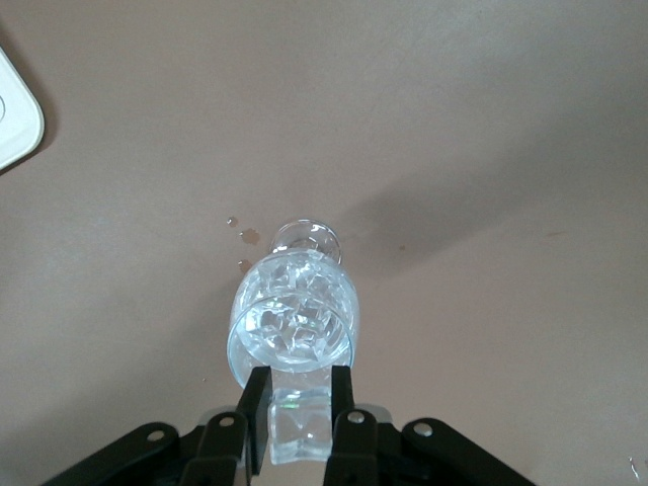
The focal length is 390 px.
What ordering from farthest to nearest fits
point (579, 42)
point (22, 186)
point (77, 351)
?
point (77, 351)
point (22, 186)
point (579, 42)

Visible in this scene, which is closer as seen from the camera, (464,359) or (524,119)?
(524,119)

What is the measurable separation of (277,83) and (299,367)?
265 mm

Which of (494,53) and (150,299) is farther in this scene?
(150,299)

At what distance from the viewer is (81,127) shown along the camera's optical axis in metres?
0.36

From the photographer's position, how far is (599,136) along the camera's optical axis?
36.3 centimetres

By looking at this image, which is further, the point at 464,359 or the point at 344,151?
the point at 464,359

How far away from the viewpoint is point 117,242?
0.38 metres

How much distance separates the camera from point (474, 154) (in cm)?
36.6

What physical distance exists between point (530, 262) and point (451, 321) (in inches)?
3.86

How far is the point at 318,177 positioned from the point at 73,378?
0.34m

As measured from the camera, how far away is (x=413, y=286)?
15.57 inches

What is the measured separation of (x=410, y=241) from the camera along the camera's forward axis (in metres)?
0.39

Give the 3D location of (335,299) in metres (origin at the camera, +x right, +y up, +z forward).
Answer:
(0.005, -0.026, 0.191)

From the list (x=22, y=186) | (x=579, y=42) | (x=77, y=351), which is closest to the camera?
(x=579, y=42)

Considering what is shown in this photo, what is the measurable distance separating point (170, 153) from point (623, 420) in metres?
0.56

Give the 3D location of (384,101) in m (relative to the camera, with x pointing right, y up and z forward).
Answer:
(0.053, 0.130, 0.354)

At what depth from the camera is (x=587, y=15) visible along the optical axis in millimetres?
339

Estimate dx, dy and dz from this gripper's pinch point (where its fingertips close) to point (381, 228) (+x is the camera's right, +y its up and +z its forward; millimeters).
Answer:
(64, 76, 217)

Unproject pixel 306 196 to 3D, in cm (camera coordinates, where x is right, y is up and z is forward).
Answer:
(-1.9, 4.5, 37.3)

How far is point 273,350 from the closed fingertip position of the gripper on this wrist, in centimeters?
2.4

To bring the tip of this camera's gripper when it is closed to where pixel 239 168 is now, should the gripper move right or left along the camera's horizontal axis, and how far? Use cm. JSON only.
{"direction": "left", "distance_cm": 7.0}

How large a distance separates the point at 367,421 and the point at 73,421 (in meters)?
0.45

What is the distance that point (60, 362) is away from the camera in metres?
0.41

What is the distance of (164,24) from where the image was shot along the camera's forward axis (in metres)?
0.34

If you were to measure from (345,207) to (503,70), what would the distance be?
187 millimetres

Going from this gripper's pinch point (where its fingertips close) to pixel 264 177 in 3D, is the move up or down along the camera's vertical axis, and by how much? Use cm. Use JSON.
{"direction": "up", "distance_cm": 12.3}
